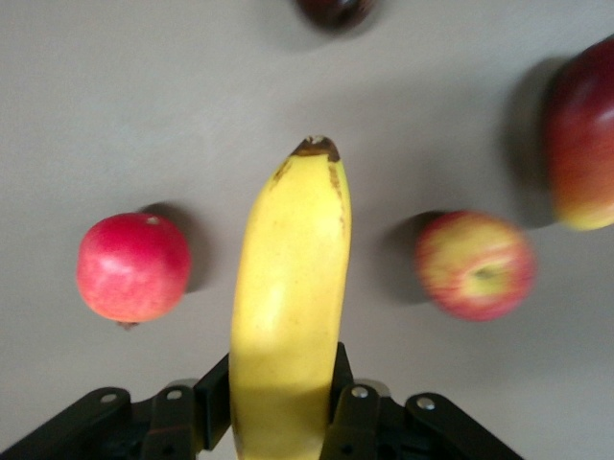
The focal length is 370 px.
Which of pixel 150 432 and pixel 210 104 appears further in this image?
pixel 210 104

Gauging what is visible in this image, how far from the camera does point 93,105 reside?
0.906ft

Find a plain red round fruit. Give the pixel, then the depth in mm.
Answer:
(132,266), 242 mm

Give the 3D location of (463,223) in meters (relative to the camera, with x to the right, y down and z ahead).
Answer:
(0.103, -0.007, 0.249)

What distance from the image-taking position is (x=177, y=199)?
295mm

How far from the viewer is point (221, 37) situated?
10.30 inches

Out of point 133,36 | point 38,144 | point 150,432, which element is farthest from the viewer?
point 38,144

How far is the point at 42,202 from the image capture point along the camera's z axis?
0.978 ft

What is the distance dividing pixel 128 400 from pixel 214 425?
3.3 centimetres

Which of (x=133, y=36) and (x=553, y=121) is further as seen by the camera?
(x=133, y=36)

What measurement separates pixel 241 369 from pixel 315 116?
200 millimetres

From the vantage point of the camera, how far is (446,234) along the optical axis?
0.817ft

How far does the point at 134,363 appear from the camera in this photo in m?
0.340

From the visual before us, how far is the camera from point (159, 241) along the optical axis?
9.91 inches

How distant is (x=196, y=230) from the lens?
0.991 feet

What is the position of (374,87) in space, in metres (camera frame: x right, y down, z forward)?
(0.047, -0.106, 0.269)

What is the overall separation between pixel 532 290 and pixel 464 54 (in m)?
0.199

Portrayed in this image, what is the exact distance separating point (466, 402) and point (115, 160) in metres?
0.372
